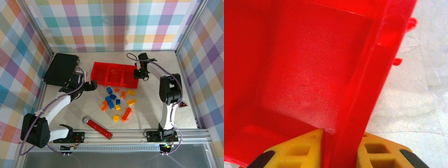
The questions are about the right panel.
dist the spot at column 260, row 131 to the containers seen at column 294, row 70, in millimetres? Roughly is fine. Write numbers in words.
Seventy-five millimetres
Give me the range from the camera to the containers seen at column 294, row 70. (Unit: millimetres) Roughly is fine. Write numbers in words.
One hundred thirty-eight millimetres
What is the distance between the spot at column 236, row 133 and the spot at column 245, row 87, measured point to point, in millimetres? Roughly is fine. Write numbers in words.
Forty-four millimetres
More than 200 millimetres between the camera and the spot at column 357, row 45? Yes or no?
No
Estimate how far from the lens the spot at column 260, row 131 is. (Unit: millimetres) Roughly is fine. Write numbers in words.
One hundred forty-five millimetres
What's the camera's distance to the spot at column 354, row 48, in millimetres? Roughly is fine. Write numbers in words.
One hundred twenty-four millimetres
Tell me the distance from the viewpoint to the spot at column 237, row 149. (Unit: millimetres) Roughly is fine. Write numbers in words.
One hundred nineteen millimetres
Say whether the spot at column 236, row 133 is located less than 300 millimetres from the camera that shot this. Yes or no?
Yes
